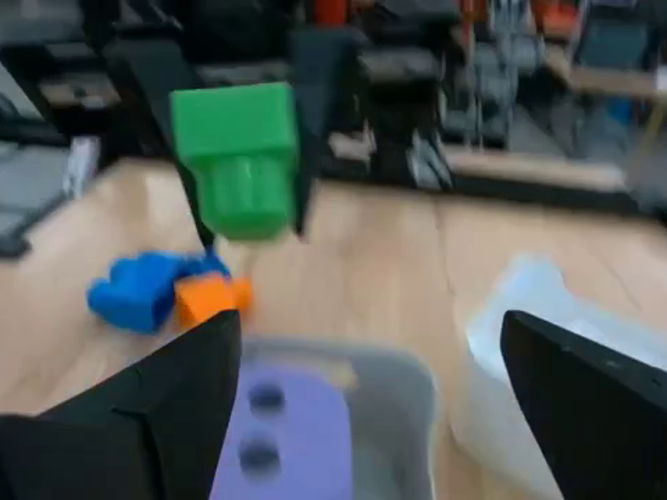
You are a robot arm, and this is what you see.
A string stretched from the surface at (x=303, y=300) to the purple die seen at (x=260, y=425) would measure 8.0 in.
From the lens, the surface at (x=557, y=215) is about 22.7 in away.
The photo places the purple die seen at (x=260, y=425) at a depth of 7.6 in.
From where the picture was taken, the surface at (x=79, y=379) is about 11.9 in away.
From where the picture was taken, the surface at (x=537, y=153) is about 122.2 in away.
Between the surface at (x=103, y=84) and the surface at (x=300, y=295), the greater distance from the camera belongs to the surface at (x=300, y=295).
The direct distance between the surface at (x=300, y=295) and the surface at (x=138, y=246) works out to 6.8 in.
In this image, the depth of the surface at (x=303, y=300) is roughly 15.5 in.
